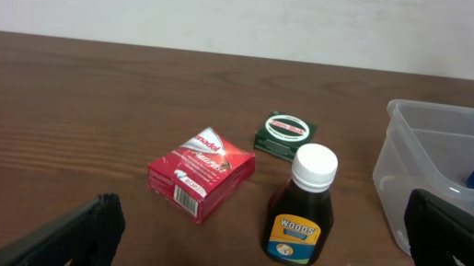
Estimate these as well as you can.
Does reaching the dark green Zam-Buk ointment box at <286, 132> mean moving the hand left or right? That's right.
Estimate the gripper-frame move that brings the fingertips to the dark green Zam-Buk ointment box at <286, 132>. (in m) It's 0.036 m right, 0.126 m down and 0.246 m forward.
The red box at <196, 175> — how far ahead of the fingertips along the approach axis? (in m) Roughly 0.149 m.
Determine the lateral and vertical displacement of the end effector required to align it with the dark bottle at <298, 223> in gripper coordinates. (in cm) The alignment correction needed for the dark bottle at <298, 223> in the end effector's frame is 3.1 cm right and 10.7 cm down.
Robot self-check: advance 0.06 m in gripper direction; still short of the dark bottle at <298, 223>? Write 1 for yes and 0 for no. 1
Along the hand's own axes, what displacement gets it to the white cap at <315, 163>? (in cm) In gripper coordinates, the offset from the fingertips to the white cap at <315, 163> is 4.0 cm right, 5.6 cm down and 9.4 cm forward.
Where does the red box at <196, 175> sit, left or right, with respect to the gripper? Going by the photo, left.
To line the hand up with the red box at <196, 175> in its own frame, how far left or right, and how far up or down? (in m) To line the gripper up with the red box at <196, 175> in its own frame, it should move 0.057 m left and 0.113 m down.
